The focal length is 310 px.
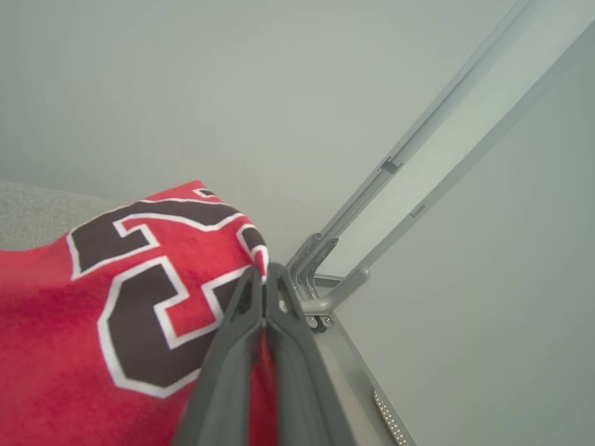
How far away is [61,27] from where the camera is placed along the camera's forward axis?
1.203 feet

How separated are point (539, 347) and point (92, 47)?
2.701 feet

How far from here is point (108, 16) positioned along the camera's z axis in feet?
1.260

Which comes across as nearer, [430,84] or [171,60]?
[171,60]

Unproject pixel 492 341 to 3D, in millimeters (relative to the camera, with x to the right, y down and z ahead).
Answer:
(353, 217, 580)

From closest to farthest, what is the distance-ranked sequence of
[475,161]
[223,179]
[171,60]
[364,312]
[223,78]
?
1. [171,60]
2. [223,78]
3. [223,179]
4. [475,161]
5. [364,312]

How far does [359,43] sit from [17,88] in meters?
0.538

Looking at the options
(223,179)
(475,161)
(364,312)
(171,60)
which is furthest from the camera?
(364,312)

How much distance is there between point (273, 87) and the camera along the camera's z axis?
55.1cm

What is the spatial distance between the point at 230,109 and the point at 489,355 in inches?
25.35

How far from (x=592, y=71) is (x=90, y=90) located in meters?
0.811

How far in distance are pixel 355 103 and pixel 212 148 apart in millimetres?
299

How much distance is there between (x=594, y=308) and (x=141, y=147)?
30.40 inches

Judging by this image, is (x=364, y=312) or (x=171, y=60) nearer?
(x=171, y=60)

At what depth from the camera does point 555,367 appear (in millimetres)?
509

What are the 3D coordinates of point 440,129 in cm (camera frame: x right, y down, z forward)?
(32.1, -21.0, 75.5)

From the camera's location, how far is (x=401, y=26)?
587mm

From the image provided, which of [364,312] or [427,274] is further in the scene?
[364,312]

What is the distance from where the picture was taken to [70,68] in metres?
0.397

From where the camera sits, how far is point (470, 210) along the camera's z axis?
668 millimetres

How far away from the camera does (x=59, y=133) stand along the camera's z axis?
0.438 m

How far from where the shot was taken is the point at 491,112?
0.689 metres

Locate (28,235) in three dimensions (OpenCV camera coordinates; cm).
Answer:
(-18.2, 0.7, 18.5)
